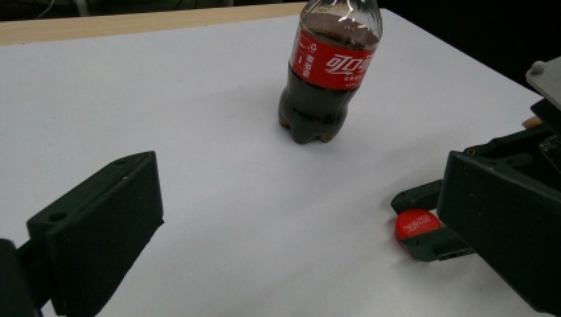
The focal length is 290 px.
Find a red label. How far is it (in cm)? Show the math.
Position in the image: (332, 66)
Opposite edges: (292, 53), (364, 72)
Size in pixels = sqrt((364 - 292)^2 + (72 - 53)^2) = 74 px
True size: about 5.6 cm
Depth = focal length * true size / size in pixels = 290 * 5.6 / 74 = 21.9 cm
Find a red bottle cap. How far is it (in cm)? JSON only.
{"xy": [417, 221], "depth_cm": 20.5}
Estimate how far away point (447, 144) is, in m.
0.309
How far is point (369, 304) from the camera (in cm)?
18.1
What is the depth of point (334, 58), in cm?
20.1
